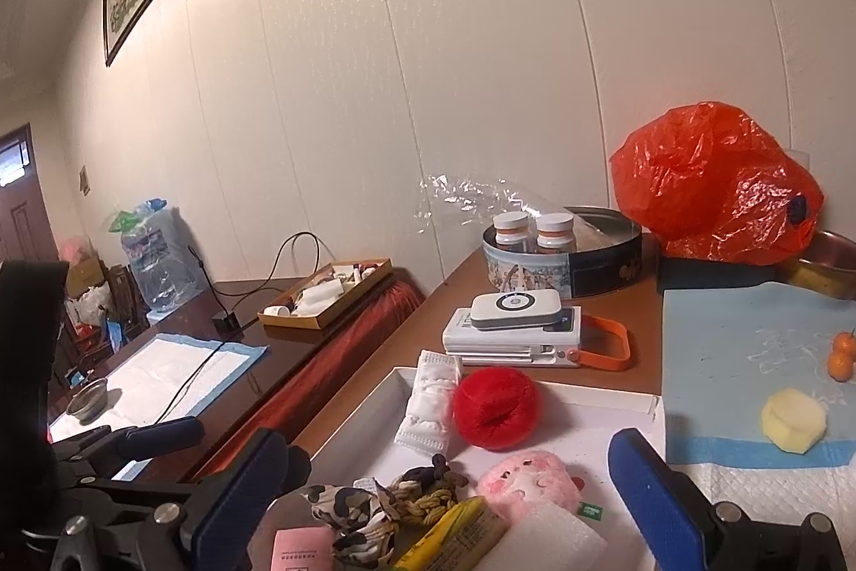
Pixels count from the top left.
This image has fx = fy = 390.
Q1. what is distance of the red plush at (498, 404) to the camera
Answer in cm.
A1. The depth of the red plush at (498, 404) is 28.7 centimeters.

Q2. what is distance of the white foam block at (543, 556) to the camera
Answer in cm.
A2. The depth of the white foam block at (543, 556) is 16.3 centimeters.

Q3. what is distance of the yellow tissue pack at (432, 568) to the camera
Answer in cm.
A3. The depth of the yellow tissue pack at (432, 568) is 17.8 centimeters.

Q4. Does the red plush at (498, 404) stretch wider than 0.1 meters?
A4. No.

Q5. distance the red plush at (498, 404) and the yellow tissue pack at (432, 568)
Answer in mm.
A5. A string stretched from the red plush at (498, 404) to the yellow tissue pack at (432, 568) would measure 138 millimeters.

